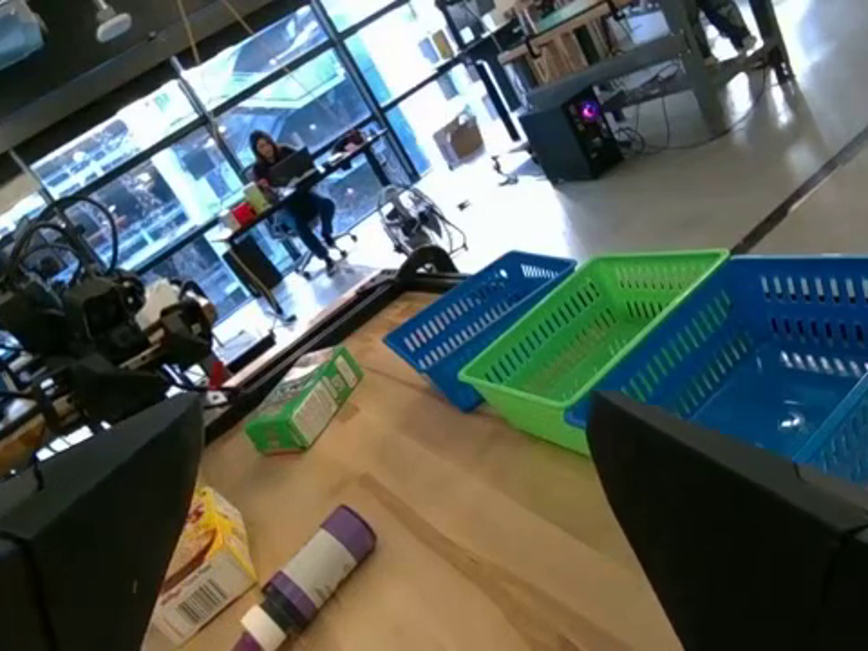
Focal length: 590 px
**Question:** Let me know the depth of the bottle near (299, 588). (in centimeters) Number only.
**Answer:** 35.6

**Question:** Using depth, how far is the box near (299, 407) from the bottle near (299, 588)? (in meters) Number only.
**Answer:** 0.227

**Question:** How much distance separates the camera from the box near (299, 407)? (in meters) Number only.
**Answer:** 0.567

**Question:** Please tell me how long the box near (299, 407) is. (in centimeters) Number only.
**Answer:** 13.5

